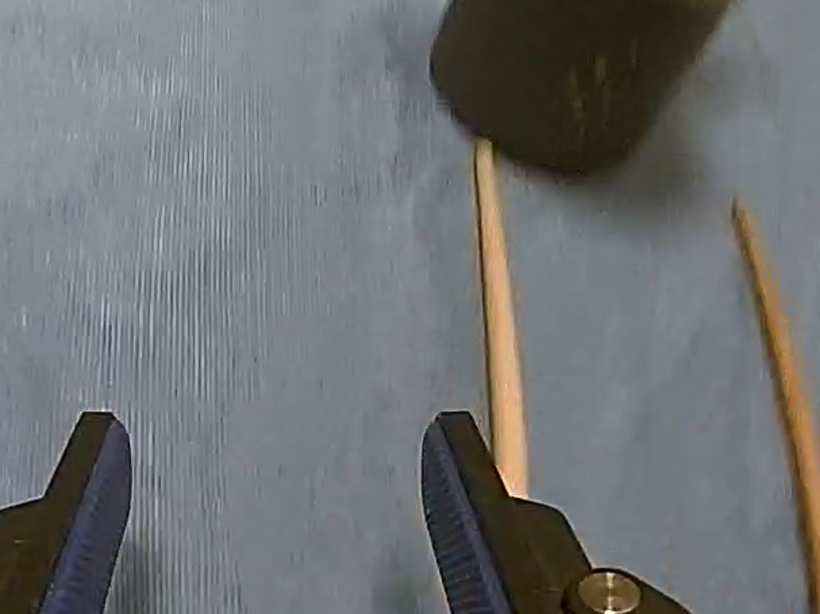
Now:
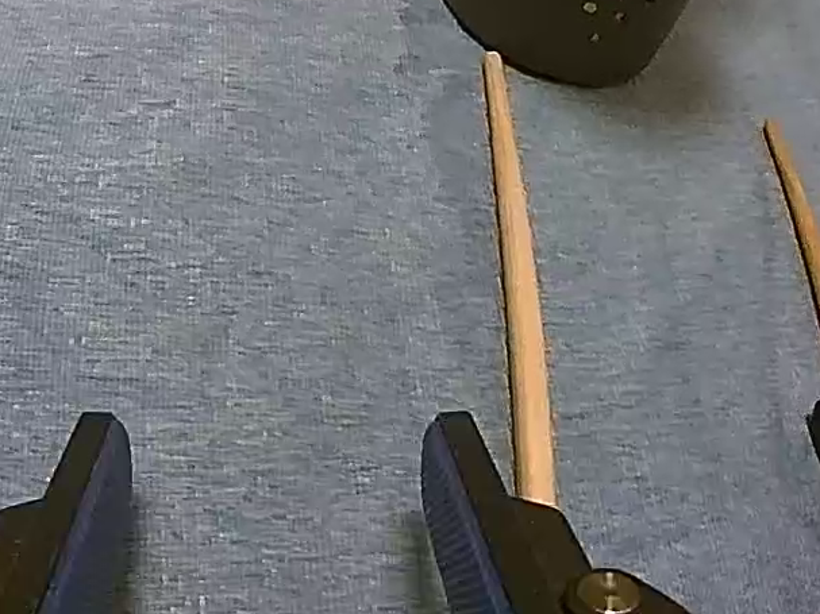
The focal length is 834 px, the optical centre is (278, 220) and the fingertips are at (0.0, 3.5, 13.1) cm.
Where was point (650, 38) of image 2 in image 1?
[635, 130]
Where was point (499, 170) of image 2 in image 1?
[487, 264]
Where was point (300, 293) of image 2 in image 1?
[297, 384]
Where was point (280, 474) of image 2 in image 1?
[276, 546]
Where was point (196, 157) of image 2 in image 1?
[200, 252]
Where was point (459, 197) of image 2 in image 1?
[448, 291]
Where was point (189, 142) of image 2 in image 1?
[193, 237]
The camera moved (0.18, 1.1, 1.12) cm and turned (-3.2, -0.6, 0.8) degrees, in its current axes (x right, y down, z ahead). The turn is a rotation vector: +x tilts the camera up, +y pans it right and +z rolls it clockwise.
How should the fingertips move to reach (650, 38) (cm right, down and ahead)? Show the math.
Same point in image 1: (635, 130)
Lens distortion: too large to triangulate
Depth ≈ 21.5 cm
Right of the camera ≈ 10.5 cm
Down from the camera ≈ -5.1 cm
From the fingertips = (right, down, depth) - fingertips = (10.5, -5.1, 21.5) - (0.0, 3.5, 13.1) = (10.5, -8.6, 8.4) cm
Would the fingertips close on that exact spot? no
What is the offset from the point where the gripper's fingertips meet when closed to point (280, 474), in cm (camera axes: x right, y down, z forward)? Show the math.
Same point in image 1: (276, 546)
Lens distortion: too large to triangulate
Depth ≈ 14.8 cm
Right of the camera ≈ 0.0 cm
Down from the camera ≈ 4.7 cm
From the fingertips = (right, down, depth) - fingertips = (0.0, 4.7, 14.8) - (0.0, 3.5, 13.1) = (0.0, 1.2, 1.7) cm
Would the fingertips close on that exact spot? maybe
